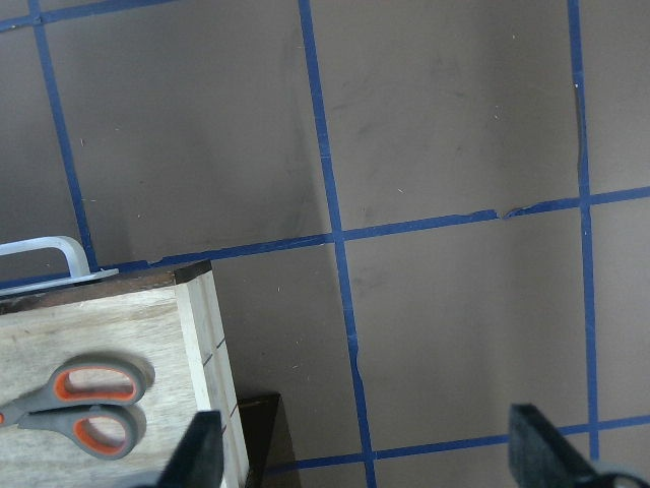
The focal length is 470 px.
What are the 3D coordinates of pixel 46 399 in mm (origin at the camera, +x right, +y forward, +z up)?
(-212, 356, -116)

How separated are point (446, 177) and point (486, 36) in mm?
131

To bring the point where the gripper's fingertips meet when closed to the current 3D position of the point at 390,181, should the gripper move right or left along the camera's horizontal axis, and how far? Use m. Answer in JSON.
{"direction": "right", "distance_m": 0.049}

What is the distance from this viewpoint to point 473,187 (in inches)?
17.75

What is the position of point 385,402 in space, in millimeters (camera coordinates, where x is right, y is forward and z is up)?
(62, 491, -163)

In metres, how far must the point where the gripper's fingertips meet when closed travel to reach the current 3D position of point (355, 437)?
0.369

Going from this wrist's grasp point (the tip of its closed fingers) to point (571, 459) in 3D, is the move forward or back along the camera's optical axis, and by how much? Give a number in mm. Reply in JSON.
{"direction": "back", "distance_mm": 48}

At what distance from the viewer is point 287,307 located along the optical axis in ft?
1.556

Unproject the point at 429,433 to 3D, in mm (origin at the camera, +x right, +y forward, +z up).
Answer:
(108, 497, -198)

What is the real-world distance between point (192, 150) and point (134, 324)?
17.6 centimetres

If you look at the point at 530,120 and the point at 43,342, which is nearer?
the point at 43,342

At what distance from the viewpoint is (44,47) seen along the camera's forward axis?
1.415 ft

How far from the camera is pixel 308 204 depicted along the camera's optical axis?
455 mm

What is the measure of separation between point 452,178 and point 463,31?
0.434 feet

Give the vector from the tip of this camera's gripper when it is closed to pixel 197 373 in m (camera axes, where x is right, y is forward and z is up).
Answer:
(-0.096, 0.147, -0.026)

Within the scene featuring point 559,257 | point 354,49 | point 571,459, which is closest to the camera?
point 571,459

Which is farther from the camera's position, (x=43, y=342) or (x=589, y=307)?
(x=589, y=307)

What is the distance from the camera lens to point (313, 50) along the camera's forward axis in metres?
0.430

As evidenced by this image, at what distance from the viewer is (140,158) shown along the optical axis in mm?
449

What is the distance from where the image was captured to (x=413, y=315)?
47.4 centimetres

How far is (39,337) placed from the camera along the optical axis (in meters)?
0.361

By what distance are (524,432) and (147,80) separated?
0.428 metres

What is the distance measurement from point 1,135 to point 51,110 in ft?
0.183

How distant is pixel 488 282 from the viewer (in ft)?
1.533

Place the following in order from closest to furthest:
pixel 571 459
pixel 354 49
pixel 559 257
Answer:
pixel 571 459 < pixel 354 49 < pixel 559 257

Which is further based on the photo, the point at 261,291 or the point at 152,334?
the point at 261,291

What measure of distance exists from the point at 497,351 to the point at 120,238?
39.4cm
